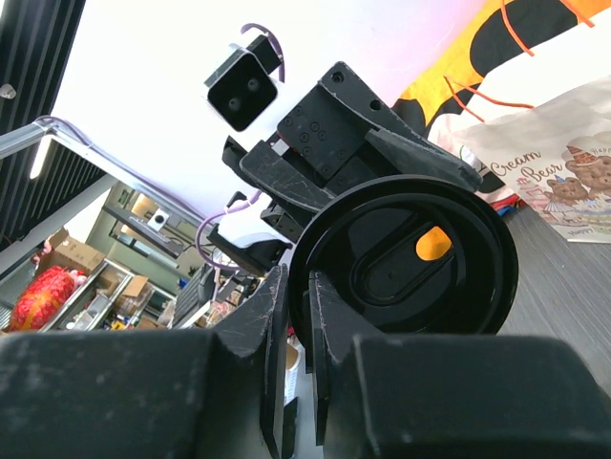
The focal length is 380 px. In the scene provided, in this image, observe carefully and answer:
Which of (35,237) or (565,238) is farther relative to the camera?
(35,237)

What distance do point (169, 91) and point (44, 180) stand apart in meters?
3.728

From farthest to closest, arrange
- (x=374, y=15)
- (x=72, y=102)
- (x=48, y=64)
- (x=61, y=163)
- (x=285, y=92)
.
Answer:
(x=61, y=163) → (x=48, y=64) → (x=72, y=102) → (x=374, y=15) → (x=285, y=92)

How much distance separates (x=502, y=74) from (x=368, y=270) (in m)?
0.475

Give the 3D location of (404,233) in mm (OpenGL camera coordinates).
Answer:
(40, -2, -152)

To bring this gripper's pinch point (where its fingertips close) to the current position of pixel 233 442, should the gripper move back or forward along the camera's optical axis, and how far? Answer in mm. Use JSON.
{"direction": "back", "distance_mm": 91}

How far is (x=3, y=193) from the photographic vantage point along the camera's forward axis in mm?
3309

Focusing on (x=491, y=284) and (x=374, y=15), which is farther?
(x=374, y=15)

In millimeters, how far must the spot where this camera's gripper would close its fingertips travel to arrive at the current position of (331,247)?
17

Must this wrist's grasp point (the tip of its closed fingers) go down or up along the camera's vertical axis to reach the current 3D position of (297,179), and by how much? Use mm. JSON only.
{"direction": "up", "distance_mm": 48}

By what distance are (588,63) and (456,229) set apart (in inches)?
13.22

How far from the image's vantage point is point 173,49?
2.570 ft

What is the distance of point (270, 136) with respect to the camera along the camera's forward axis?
0.262m

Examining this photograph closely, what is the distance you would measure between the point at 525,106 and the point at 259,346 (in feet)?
1.460

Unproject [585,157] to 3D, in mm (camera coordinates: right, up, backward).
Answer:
(319, 82, -423)

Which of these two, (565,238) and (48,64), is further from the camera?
(48,64)

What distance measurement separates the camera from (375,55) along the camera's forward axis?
0.767m

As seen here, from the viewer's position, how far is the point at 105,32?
776mm

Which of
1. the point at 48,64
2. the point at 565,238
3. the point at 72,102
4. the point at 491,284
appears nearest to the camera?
the point at 491,284

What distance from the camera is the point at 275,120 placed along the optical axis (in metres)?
0.266

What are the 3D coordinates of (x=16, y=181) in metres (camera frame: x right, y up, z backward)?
(-2.649, 0.436, -3.375)

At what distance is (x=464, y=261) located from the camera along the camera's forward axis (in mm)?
156

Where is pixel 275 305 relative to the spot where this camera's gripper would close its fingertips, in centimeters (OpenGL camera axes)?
(-0.6, -0.2, 5.0)

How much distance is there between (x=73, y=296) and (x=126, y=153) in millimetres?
3384

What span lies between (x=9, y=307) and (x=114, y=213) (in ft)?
11.590

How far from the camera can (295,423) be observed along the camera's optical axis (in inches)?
37.71

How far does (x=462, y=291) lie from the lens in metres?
0.159
